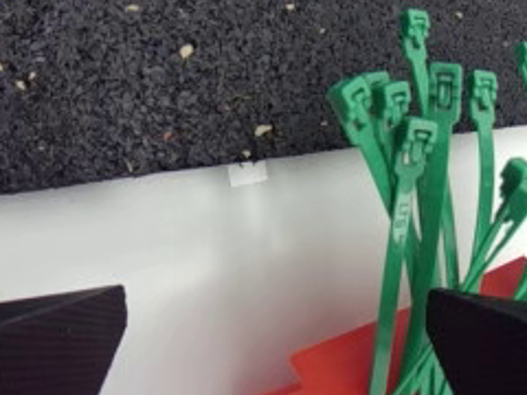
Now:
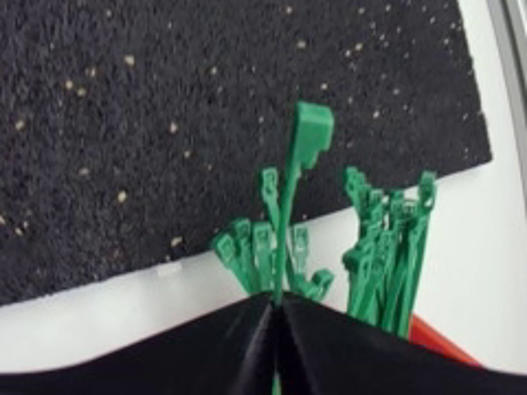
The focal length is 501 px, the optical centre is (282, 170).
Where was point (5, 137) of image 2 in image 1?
out of view
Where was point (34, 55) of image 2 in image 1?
out of view
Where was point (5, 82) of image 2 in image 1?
out of view
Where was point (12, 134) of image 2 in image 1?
out of view
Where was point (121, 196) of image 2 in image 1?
[185, 50]
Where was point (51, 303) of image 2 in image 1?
[59, 204]
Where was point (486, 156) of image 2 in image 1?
out of view
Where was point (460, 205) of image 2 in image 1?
out of view
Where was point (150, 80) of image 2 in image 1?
out of view
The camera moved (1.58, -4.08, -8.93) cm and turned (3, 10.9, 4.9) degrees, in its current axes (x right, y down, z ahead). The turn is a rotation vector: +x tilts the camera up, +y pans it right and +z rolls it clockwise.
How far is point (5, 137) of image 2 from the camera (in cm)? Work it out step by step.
Match in image 1: out of view, so can't triangulate
Depth: about 21.1 cm
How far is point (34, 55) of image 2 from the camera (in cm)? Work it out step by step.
Match in image 1: out of view, so can't triangulate
Depth: about 22.1 cm
